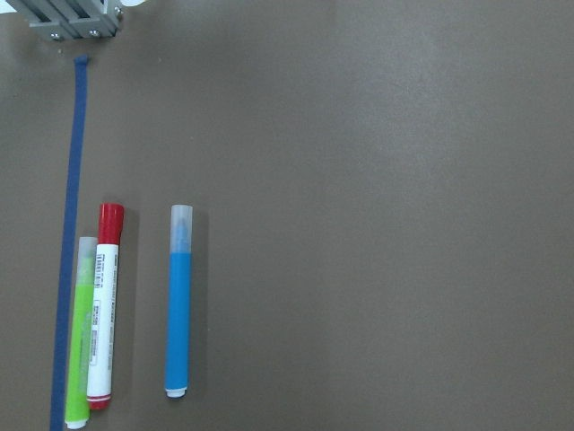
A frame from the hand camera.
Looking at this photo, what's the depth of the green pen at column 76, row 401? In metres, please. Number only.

0.289

